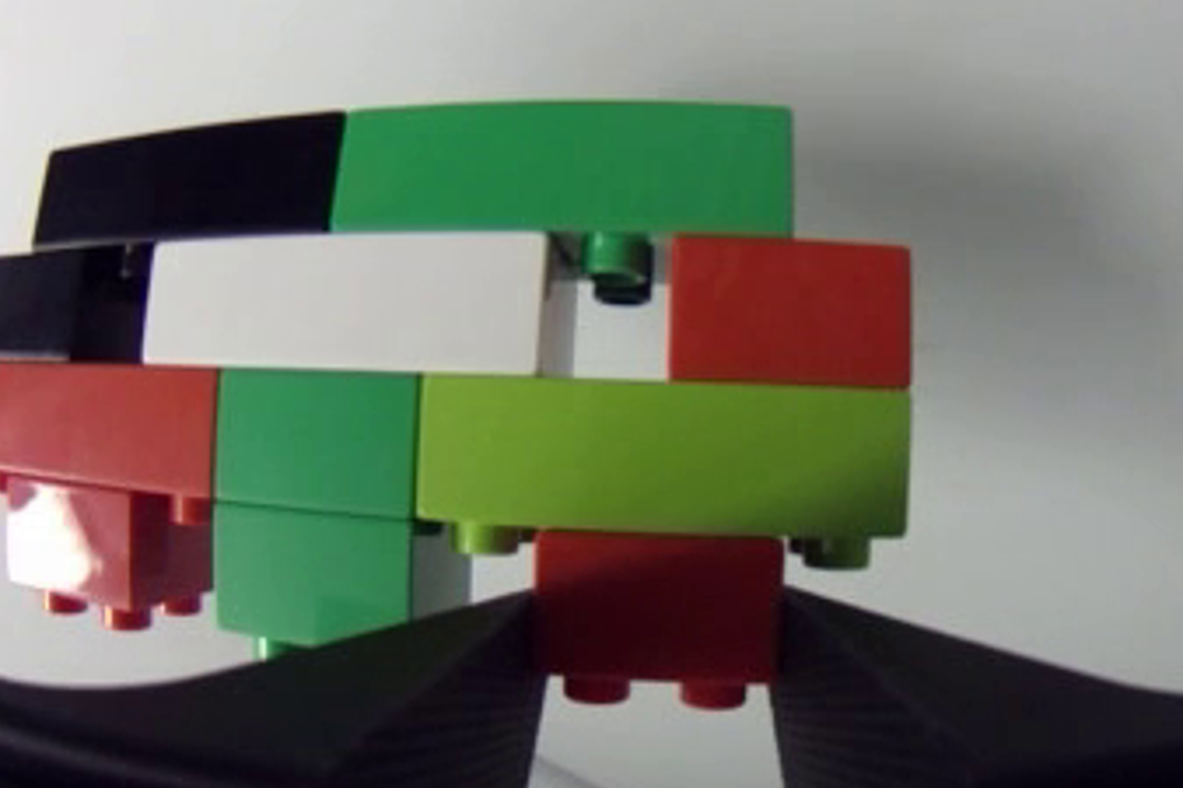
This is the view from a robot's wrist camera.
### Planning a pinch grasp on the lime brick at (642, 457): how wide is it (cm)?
1.8cm

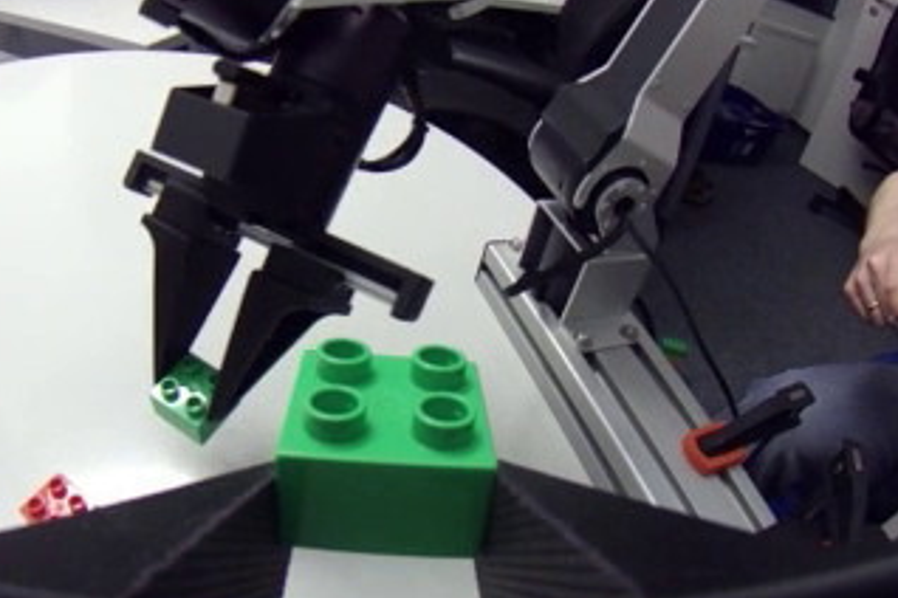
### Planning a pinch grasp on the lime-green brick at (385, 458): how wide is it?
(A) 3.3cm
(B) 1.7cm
A

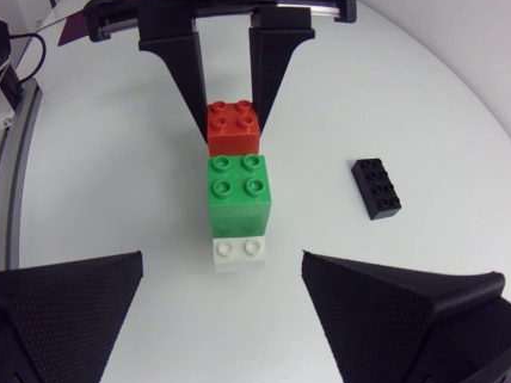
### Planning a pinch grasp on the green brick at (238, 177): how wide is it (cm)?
3.0cm

